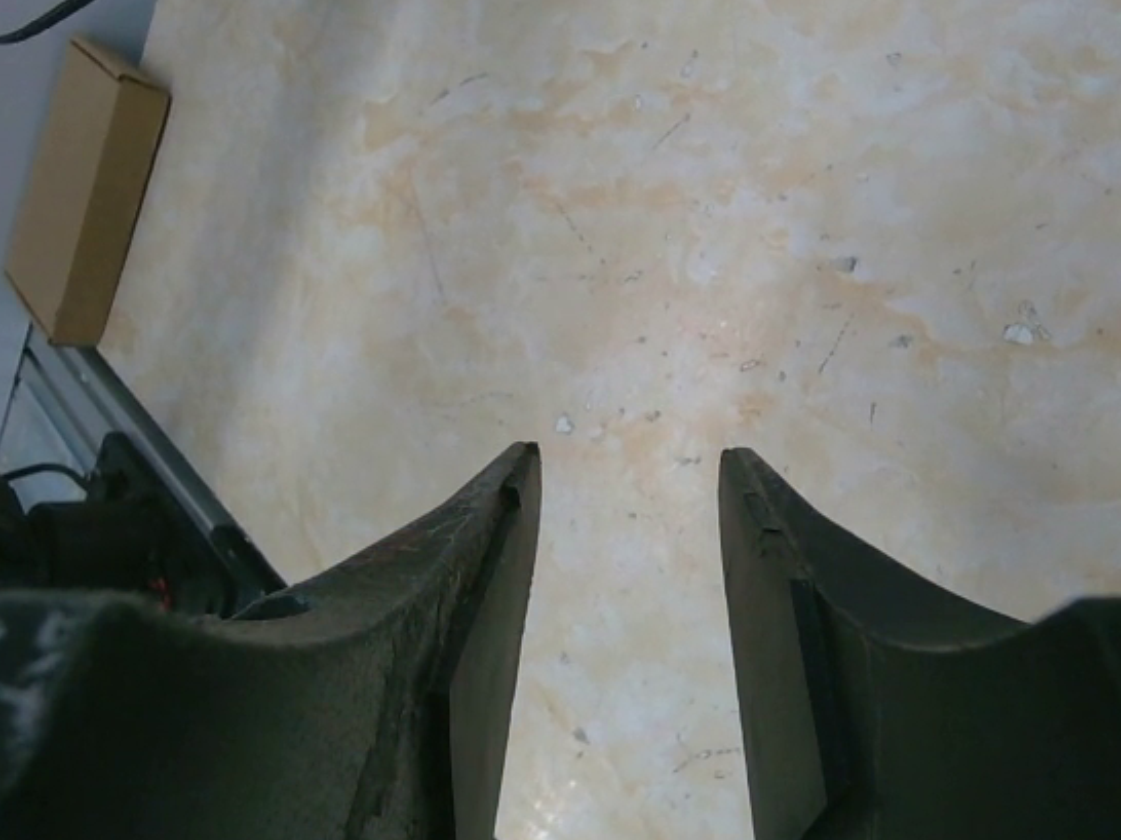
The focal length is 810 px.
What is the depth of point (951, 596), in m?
0.08
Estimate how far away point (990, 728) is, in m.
0.05
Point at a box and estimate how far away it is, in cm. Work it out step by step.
Location: (72, 233)
Edge pixels: (43, 331), (122, 63)
Apparent span = √((122 − 43)² + (331 − 63)²) = 279 px
Physical span ≈ 20.6 cm
Distance = focal length × physical span ÷ apparent span = 810 × 20.6 ÷ 279 = 59.8 cm
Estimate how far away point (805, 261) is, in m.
0.27
